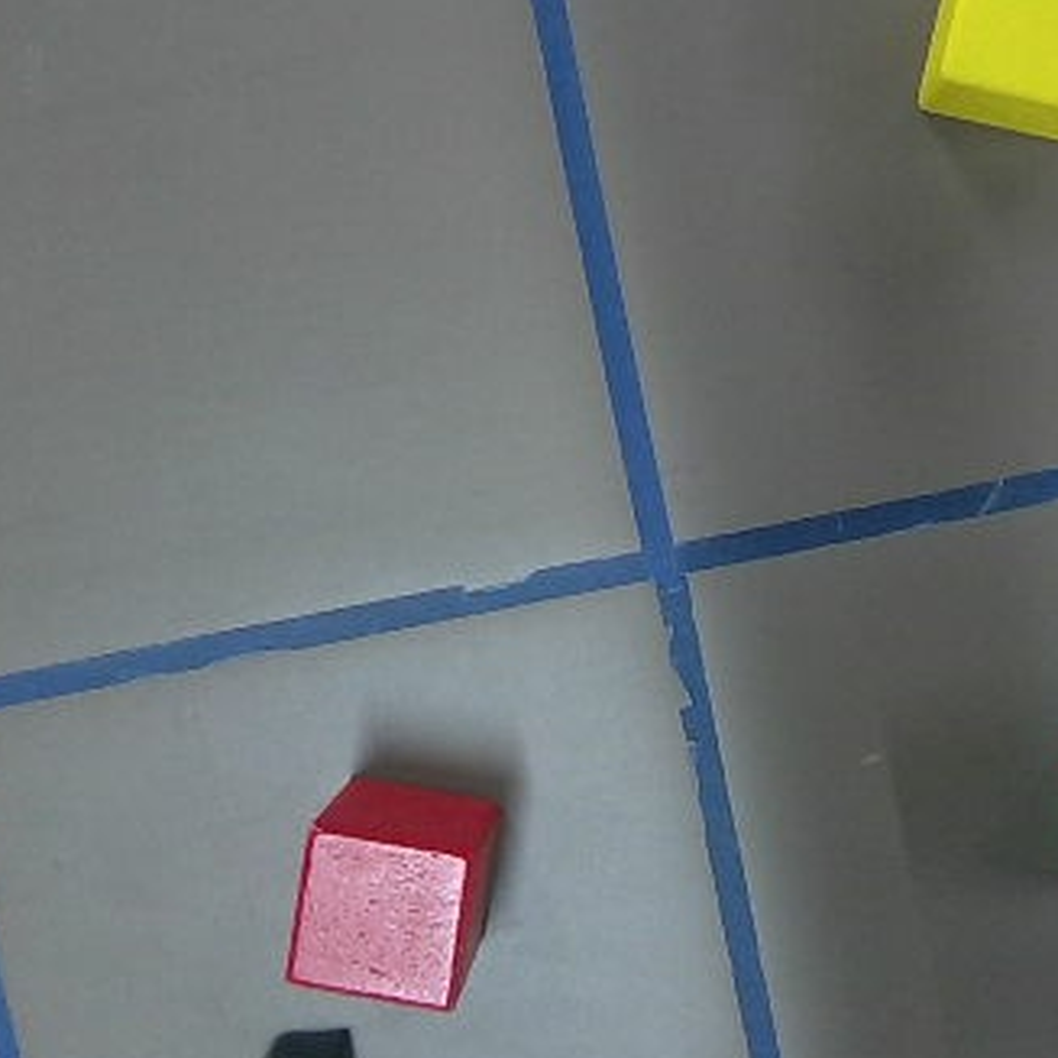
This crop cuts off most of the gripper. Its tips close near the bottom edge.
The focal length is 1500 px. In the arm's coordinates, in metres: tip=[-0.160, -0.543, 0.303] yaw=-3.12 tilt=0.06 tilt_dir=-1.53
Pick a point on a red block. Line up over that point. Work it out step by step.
Red block: pixel (396, 884)
Where the gripper would land: (737, 653)
Error right in the picture ≈ -0.098 m
Error up in the picture ≈ -0.056 m
Picture right, in the arm's axes = (cos(yaw), sin(yaw)) = (cos(-3.12), sin(-3.12)) = (-1.000, -0.022)
Picture up, in the arm's axes = (-sin(yaw), cos(yaw)) = (0.022, -1.000)
Move = error right × picture right + error up × picture up = -0.098 × (-1.000, -0.022) + (-0.056) × (0.022, -1.000) = (0.097, 0.058) m
New position = tip + move = (-0.160, -0.543) + (0.097, 0.058) = (-0.063, -0.485) m
Distance to move = √(0.097² + 0.058²) = 0.113 m
Already lined up (within 0.02 m)? 0.113 ≥ 0.02, so no
